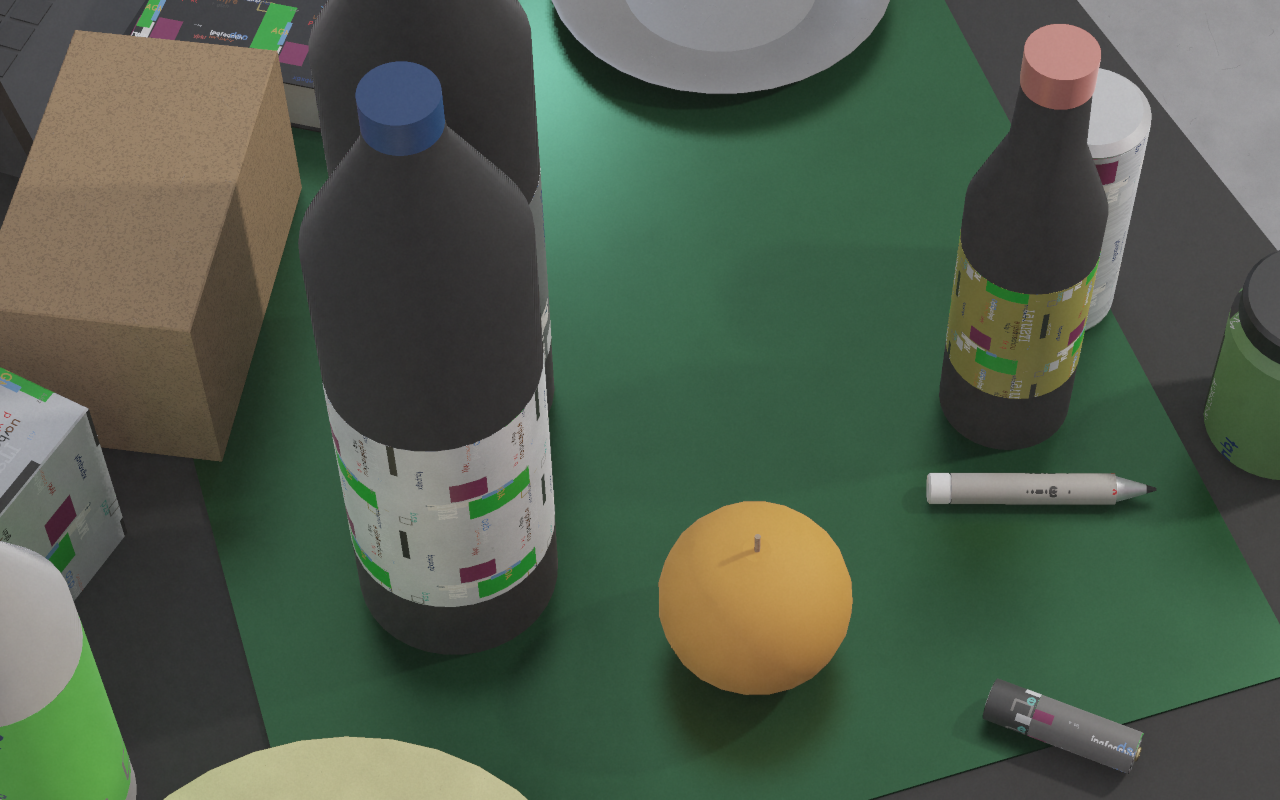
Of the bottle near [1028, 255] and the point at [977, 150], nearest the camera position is the bottle near [1028, 255].
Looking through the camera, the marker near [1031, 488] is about 118 cm away.
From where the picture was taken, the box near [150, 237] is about 116 cm away.
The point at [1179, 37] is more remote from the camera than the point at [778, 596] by 135 cm.
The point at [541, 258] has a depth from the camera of 114 cm.
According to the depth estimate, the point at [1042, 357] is 115 cm from the camera.
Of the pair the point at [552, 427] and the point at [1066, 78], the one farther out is the point at [552, 427].
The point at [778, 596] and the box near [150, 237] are 32 cm apart.
